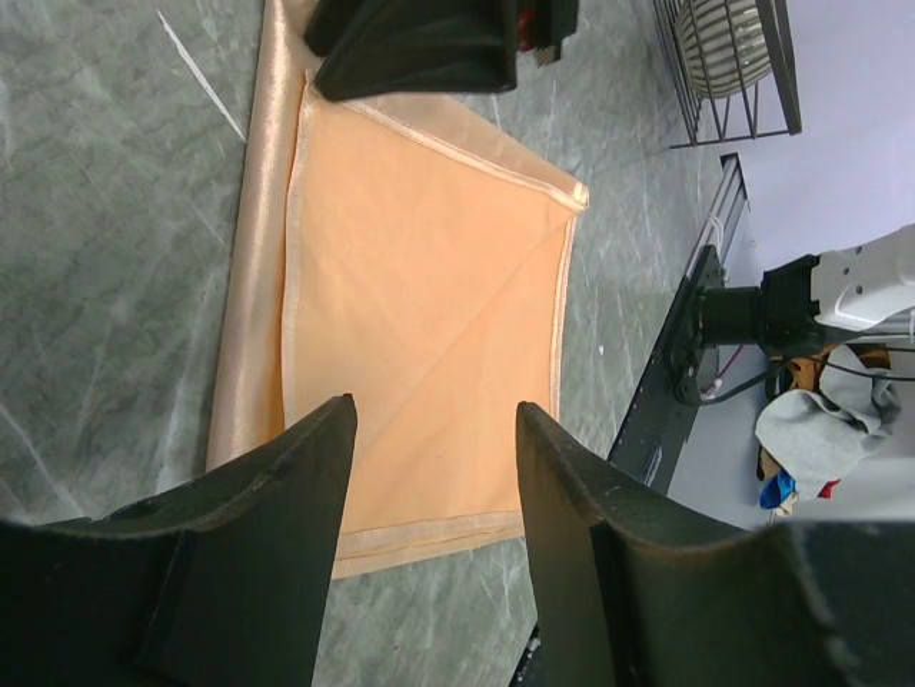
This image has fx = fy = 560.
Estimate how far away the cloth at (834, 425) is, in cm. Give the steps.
Real size ≈ 12.4 cm
Edges: (810, 392), (859, 459)
Apparent size = √((859 − 810)² + (459 − 392)²) = 83 px
Depth = focal length × real size ÷ apparent size = 560 × 12.4 ÷ 83 = 83.7 cm
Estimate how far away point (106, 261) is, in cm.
18.7
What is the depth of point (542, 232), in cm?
38.0
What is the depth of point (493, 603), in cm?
34.6
